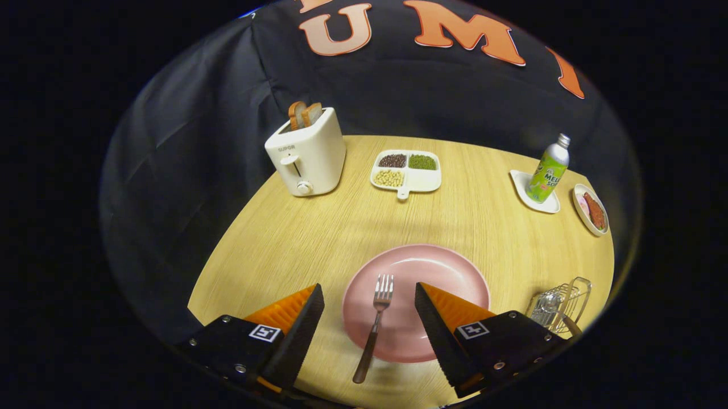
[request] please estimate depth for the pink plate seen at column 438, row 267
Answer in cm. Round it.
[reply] Around 26 cm.
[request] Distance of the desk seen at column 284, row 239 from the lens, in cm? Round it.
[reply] About 34 cm from the camera.
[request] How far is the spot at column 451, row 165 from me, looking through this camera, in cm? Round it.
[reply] Roughly 44 cm.
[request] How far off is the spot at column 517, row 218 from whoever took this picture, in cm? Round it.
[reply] The camera is 29 cm from the spot at column 517, row 218.
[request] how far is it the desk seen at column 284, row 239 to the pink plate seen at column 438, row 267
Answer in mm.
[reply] They're about 289 mm apart.
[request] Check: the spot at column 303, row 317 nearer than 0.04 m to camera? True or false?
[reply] false
